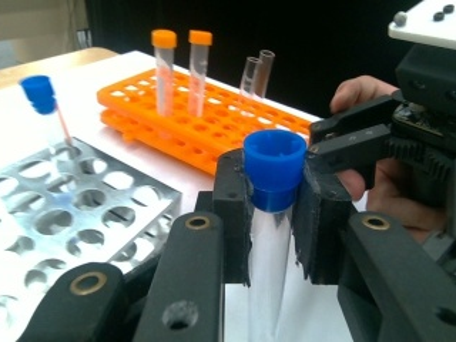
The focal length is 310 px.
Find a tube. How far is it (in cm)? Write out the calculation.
Location: (200, 37)
Edges: (198, 116), (201, 32)
Apparent size = √((201 − 198)² + (116 − 32)²) = 84 px
Physical size ≈ 8.4 cm
Depth = focal length × physical size ÷ apparent size = 310 × 8.4 ÷ 84 = 31.0 cm
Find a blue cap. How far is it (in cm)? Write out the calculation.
Location: (272, 146)
Edges: (275, 130), (275, 211)
Apparent size = 211 − 130 = 81 px
Physical size ≈ 2.7 cm
Depth = focal length × physical size ÷ apparent size = 310 × 2.7 ÷ 81 = 10.3 cm
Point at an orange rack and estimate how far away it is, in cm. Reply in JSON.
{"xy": [195, 138], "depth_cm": 30.6}
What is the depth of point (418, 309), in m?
0.05
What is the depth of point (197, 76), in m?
0.32
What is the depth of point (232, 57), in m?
1.20
